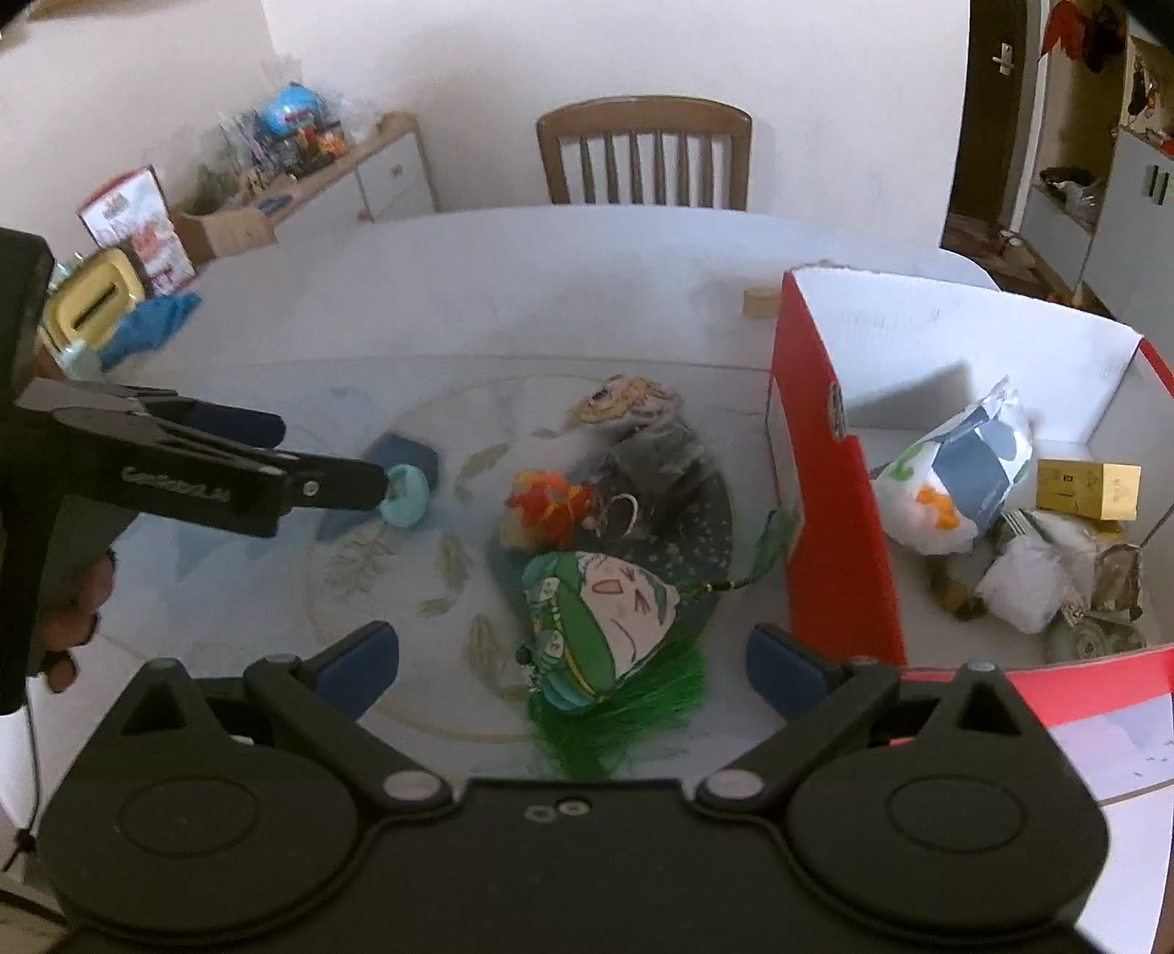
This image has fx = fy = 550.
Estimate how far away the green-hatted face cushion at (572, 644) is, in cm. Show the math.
Actual span ≈ 6.7 cm
Edges: (545, 697), (618, 559)
Apparent span = √((618 − 545)² + (697 − 559)²) = 156 px
Depth = focal length × actual span / apparent span = 550 × 6.7 / 156 = 23.6 cm
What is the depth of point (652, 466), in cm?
28.2
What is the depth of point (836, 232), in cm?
49.1
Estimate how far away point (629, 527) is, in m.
0.279
